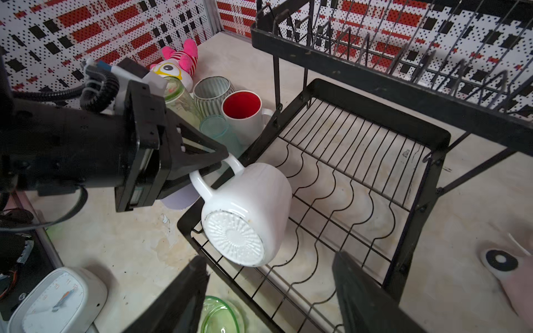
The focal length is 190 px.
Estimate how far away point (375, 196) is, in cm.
33.3
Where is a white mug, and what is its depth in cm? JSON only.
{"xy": [248, 213], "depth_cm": 17.2}
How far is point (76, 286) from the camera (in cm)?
27.9
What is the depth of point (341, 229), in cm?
30.9
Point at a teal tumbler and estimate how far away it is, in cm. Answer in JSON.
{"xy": [214, 126], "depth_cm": 34.4}
